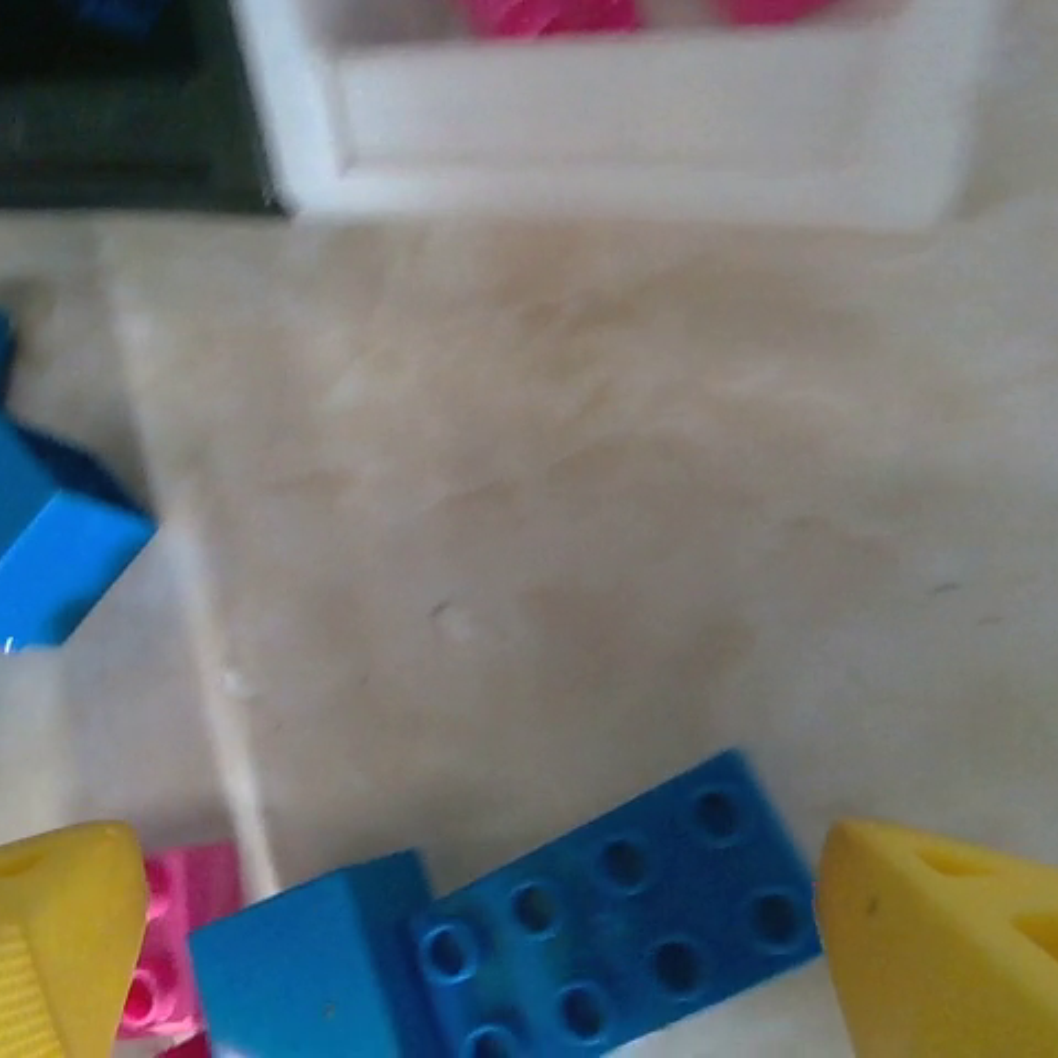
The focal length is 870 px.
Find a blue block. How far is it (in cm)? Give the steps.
Pixel: (311, 959)
Endpoints: (194, 973), (416, 955)
Apparent span = √((416 − 194)² + (973 − 955)²) = 223 px
Physical span ≈ 3.7 cm
Distance from the camera = focal length × physical span ÷ apparent span = 870 × 3.7 ÷ 223 = 14.4 cm
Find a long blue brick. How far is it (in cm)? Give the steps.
Pixel: (631, 904)
Endpoints: (436, 1022), (793, 843)
Apparent span = √((793 − 436)² + (1022 − 843)²) = 399 px
Physical span ≈ 6.3 cm
Distance from the camera = focal length × physical span ÷ apparent span = 870 × 6.3 ÷ 399 = 13.7 cm
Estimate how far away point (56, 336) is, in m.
0.228
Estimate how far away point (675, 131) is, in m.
0.140
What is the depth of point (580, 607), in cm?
16.7
